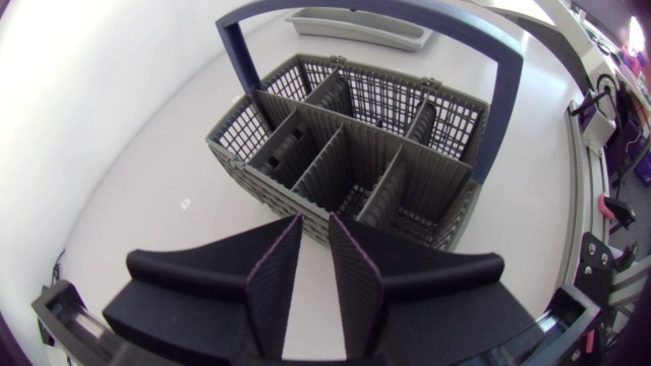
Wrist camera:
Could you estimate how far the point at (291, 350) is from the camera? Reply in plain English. From the viewpoint of this photo, the point at (291, 350) is 0.181 m away.
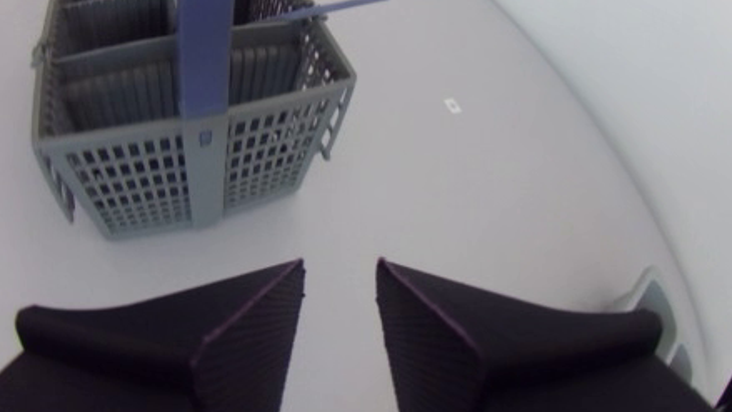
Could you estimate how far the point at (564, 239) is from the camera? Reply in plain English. From the viewpoint of this photo, the point at (564, 239) is 0.346 m away.
